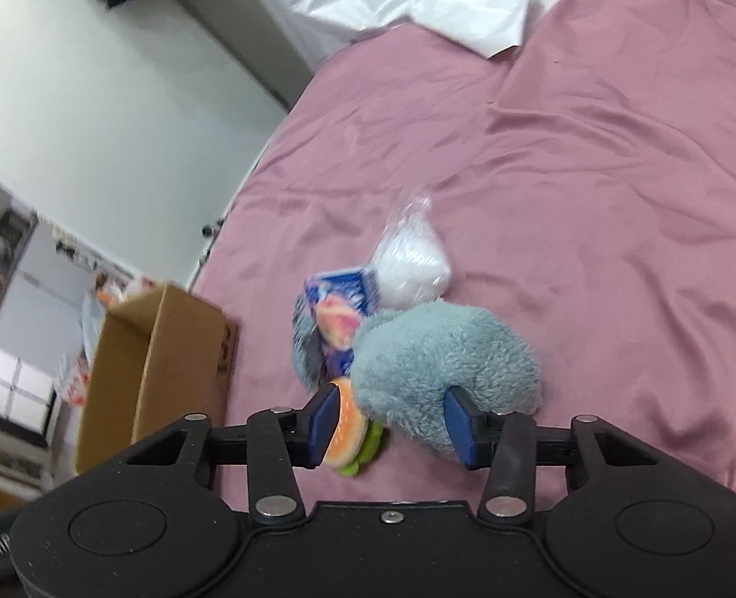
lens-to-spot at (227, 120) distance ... 55 inches
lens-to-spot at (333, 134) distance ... 17 inches
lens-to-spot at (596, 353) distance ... 7 inches
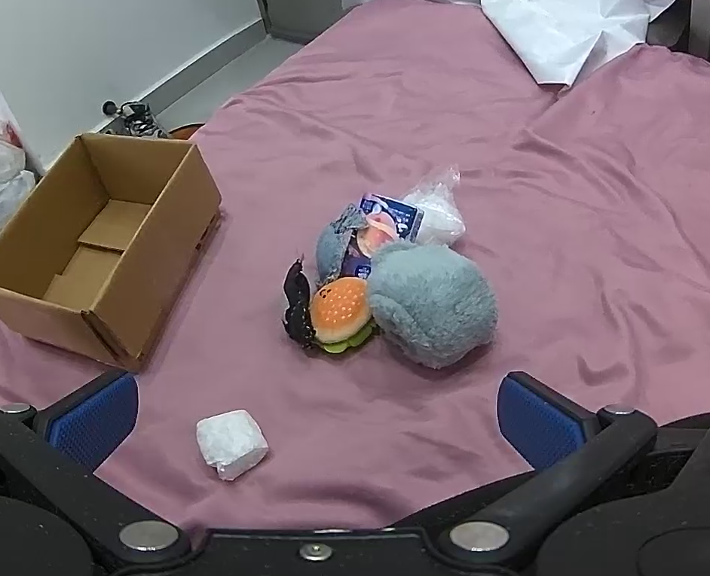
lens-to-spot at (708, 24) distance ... 27 inches
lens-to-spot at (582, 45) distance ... 24 inches
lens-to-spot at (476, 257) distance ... 18 inches
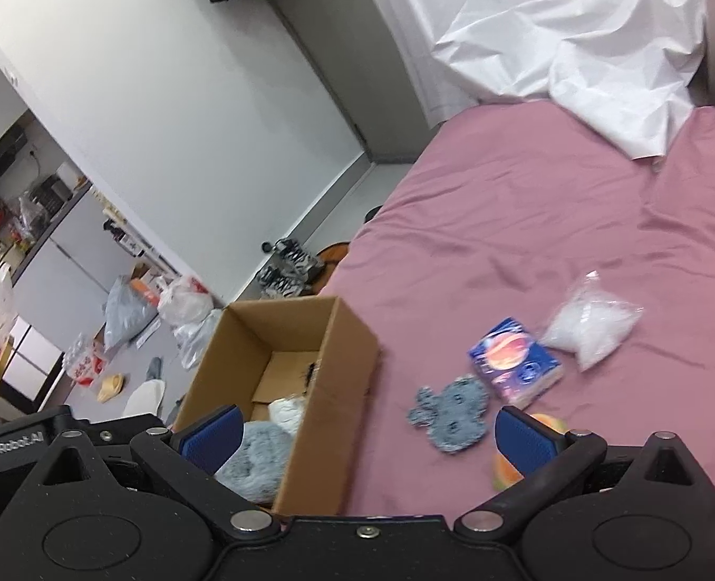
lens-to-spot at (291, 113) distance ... 57 inches
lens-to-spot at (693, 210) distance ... 11 inches
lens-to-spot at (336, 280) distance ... 21 inches
